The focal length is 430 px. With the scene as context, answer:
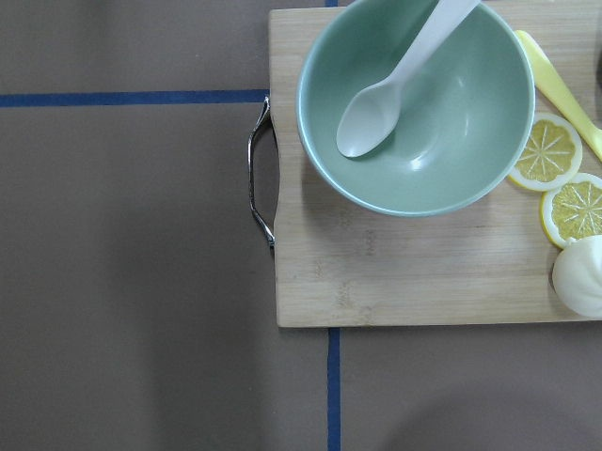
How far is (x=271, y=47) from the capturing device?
1.068ft

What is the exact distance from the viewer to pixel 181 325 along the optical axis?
34.2cm

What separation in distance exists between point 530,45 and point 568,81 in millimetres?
40

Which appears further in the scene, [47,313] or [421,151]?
[47,313]

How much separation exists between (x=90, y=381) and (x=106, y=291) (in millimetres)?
73

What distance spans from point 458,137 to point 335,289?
138 mm

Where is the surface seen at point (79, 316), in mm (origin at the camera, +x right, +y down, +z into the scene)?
(-176, 73, 344)

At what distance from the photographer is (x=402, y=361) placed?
0.338m

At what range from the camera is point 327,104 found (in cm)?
28.7

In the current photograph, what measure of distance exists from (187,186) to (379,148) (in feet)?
0.492

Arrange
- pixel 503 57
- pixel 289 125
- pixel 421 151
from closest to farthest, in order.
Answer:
pixel 503 57, pixel 421 151, pixel 289 125

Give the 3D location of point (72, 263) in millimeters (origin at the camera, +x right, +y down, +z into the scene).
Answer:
(-181, 31, 344)

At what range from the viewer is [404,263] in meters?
0.325

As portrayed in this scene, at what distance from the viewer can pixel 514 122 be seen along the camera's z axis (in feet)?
0.845

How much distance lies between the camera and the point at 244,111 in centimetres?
33.8

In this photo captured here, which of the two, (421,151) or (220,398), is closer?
(421,151)

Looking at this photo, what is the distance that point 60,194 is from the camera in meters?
0.343
